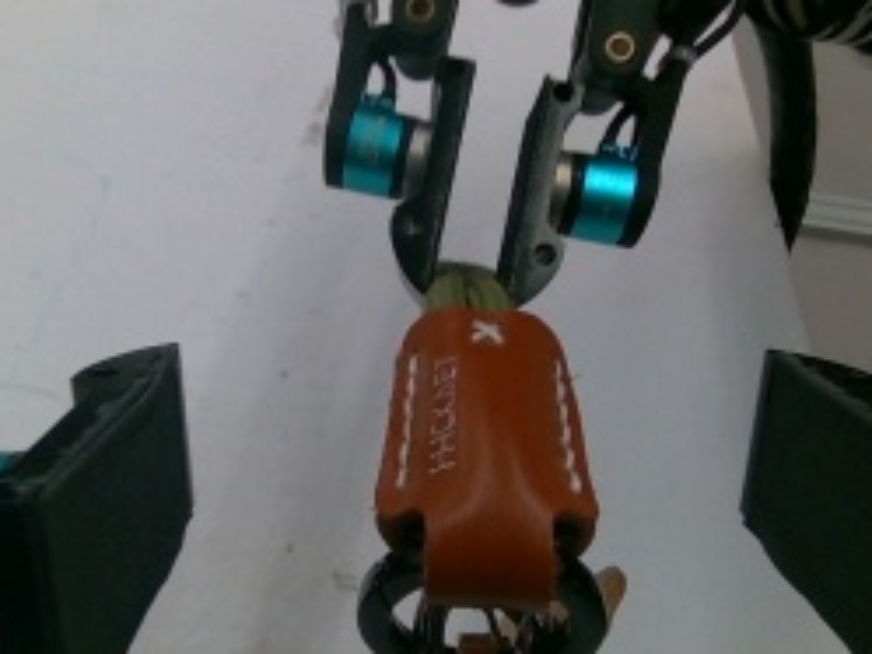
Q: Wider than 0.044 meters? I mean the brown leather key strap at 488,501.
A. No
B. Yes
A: A
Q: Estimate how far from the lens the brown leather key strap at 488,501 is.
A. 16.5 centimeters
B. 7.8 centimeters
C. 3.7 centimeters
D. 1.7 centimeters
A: B
